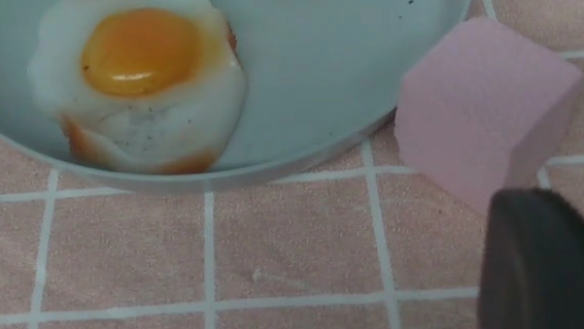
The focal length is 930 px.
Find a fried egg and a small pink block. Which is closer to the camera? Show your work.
Fried egg: pixel (135, 73), depth ~ 29.5 cm
Small pink block: pixel (488, 91), depth ~ 24.3 cm
Depths: 24.3 < 29.5
Closer to the camera: small pink block
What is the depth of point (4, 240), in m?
0.273
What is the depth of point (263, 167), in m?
0.265
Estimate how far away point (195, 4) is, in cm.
32.0
